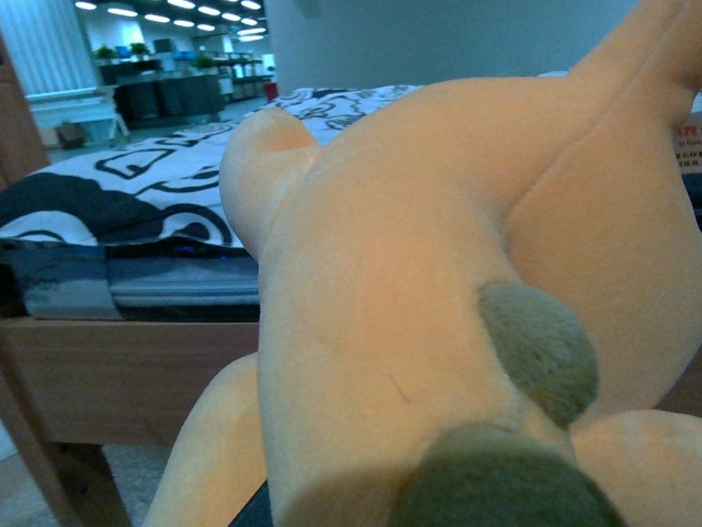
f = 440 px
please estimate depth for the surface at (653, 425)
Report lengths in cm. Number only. 10.6
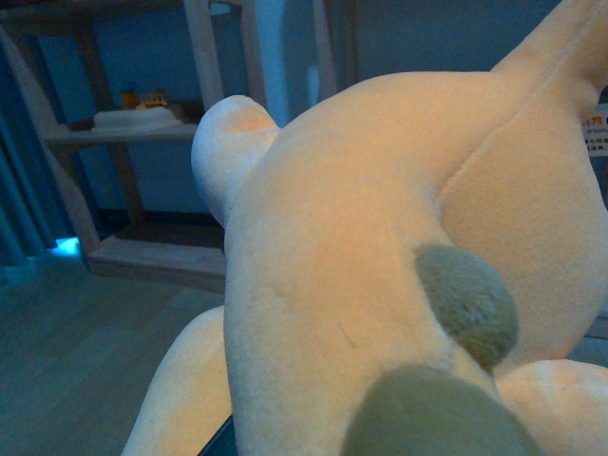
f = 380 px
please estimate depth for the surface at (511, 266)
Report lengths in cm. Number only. 10.7
